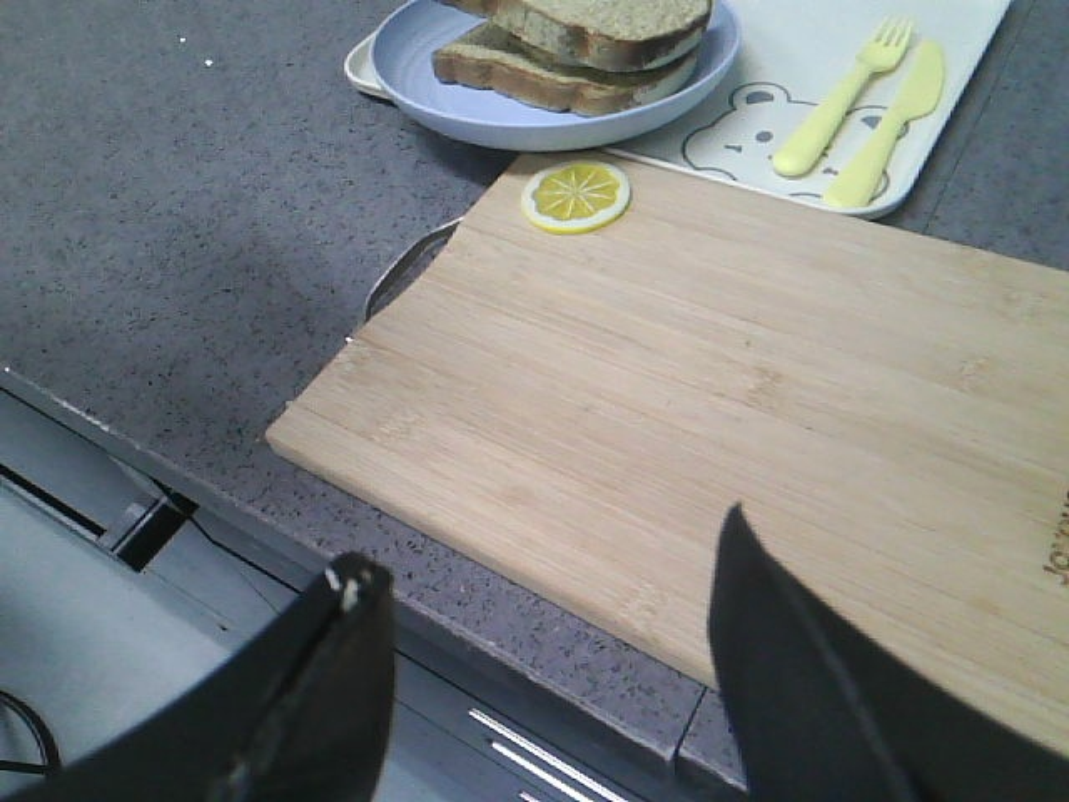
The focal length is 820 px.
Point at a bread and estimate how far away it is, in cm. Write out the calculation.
Position in the image: (603, 34)
Edge pixels: (516, 35), (702, 35)
Apparent size = 702 − 516 = 186 px
Actual size ≈ 10.4 cm
Distance from the camera = focal length × actual size ÷ apparent size = 820 × 10.4 ÷ 186 = 45.8 cm
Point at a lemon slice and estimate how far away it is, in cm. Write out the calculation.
Position in the image: (573, 196)
Edge pixels: (521, 197), (628, 197)
Apparent size = 628 − 521 = 107 px
Actual size ≈ 5.7 cm
Distance from the camera = focal length × actual size ÷ apparent size = 820 × 5.7 ÷ 107 = 43.7 cm
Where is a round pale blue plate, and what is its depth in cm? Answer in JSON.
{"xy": [562, 129], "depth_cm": 43.2}
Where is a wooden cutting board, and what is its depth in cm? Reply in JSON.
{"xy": [562, 405], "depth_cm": 35.9}
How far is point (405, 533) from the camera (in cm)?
34.8
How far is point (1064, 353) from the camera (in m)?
0.341
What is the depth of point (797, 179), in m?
0.448
